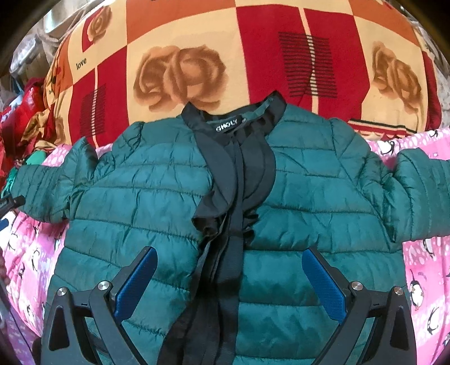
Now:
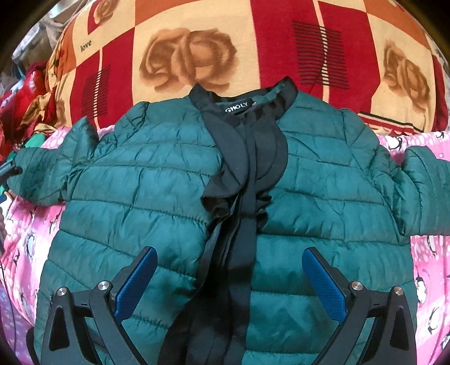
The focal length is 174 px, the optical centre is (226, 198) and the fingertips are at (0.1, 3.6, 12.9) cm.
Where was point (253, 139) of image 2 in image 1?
[242, 157]
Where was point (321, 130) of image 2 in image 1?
[310, 142]
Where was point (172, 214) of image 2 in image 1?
[168, 233]
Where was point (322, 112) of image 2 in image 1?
[311, 124]
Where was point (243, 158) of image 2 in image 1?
[231, 177]
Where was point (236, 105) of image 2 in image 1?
[226, 122]
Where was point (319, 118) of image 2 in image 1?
[307, 130]
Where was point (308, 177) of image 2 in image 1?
[296, 191]
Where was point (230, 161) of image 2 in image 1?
[219, 182]
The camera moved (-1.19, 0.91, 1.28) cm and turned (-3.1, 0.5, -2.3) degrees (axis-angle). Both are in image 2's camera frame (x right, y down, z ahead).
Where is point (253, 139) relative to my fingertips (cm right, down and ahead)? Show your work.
In image 1: (242, 157)
Lens distortion: too large to triangulate
Estimated depth ≈ 19.5 cm
Right of the camera ≈ 3.2 cm
Down from the camera ≈ -7.1 cm
From the fingertips = (right, down, depth) − fingertips = (3.2, -7.1, 19.5) − (0.1, 3.6, 12.9) = (3.1, -10.7, 6.6) cm
Is that point where the fingertips would close? no
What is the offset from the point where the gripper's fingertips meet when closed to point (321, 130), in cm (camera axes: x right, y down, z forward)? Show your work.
In image 1: (310, 142)
Lens distortion: too large to triangulate
Estimated depth ≈ 21.0 cm
Right of the camera ≈ 13.8 cm
Down from the camera ≈ -10.0 cm
From the fingertips = (right, down, depth) − fingertips = (13.8, -10.0, 21.0) − (0.1, 3.6, 12.9) = (13.7, -13.6, 8.1) cm
Is that point where the fingertips would close? no
